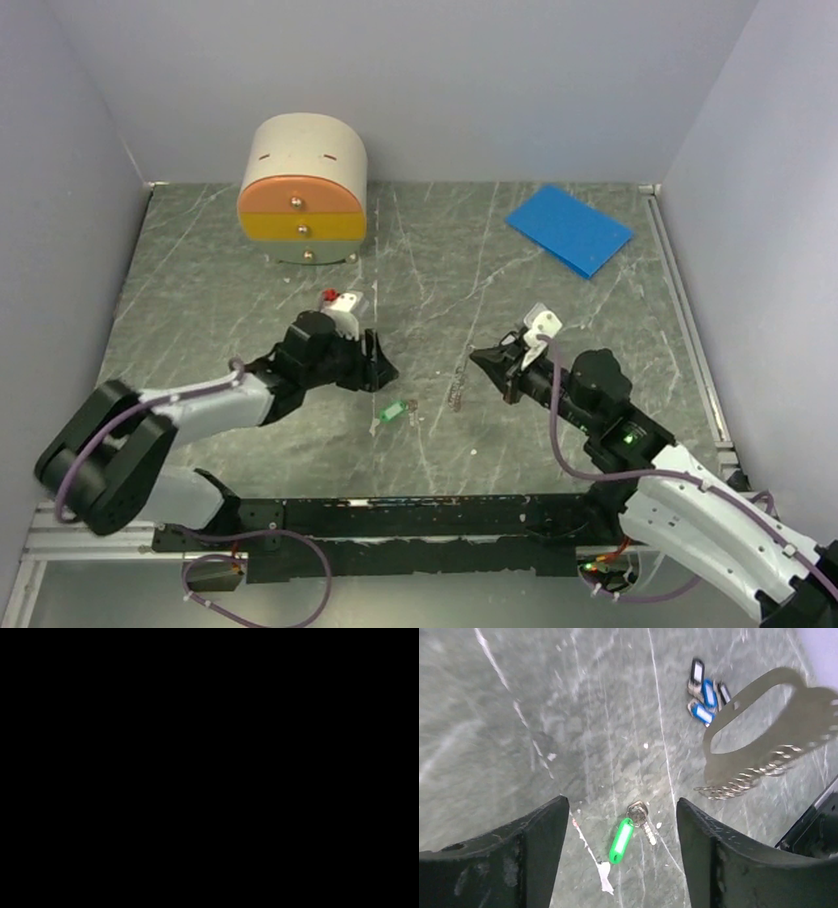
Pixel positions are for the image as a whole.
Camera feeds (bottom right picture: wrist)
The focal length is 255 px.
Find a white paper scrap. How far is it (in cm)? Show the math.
Pixel: (604, 877)
Edges: (603, 862), (607, 892)
Size in the image = sqrt((607 - 603)^2 + (892 - 862)^2) = 30 px
Actual size: about 3.0 cm
Distance from the camera = focal length * actual size / size in the image = 255 * 3.0 / 30 = 25.5 cm
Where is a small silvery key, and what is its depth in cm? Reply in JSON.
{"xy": [643, 823], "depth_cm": 28.7}
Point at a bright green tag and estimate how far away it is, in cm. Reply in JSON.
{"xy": [621, 840], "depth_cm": 26.2}
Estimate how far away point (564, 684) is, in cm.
27.1
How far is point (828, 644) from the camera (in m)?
0.546
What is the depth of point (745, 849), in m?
0.074
